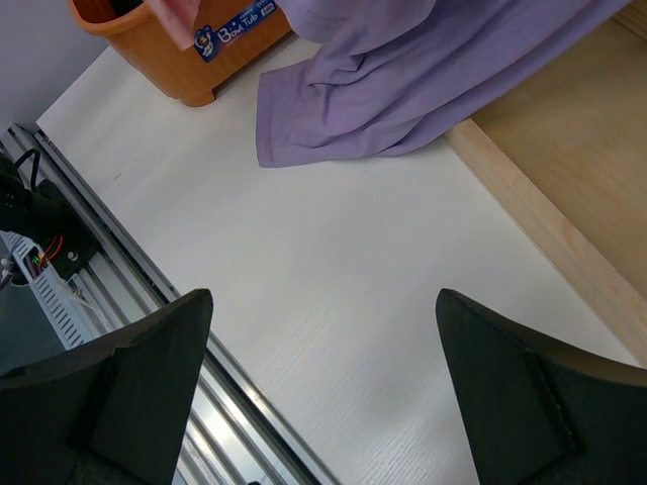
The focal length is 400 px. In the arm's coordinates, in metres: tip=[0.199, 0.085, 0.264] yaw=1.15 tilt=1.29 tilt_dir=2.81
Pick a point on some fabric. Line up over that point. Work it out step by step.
Fabric: at (400, 71)
Going straight down, the gripper lands at: (404, 368)
Offset right in the image: about 0.030 m
Offset up in the image: about 0.273 m
Image right, in the arm's axes = (cos(yaw), sin(yaw)) = (cos(1.15), sin(1.15)) = (0.408, 0.913)
Image up, in the arm's axes = (-sin(yaw), cos(yaw)) = (-0.913, 0.408)
Move = offset right * image right + offset up * image up = 0.030 * (0.408, 0.913) + 0.273 * (-0.913, 0.408) = (-0.237, 0.139) m
New position = tip + move = (0.199, 0.085) + (-0.237, 0.139) = (-0.038, 0.224) m
Length of the move = sqrt((-0.237)^2 + 0.139^2) = 0.275 m
Lined up before moving (within 0.02 m)? 0.275 >= 0.02, so no
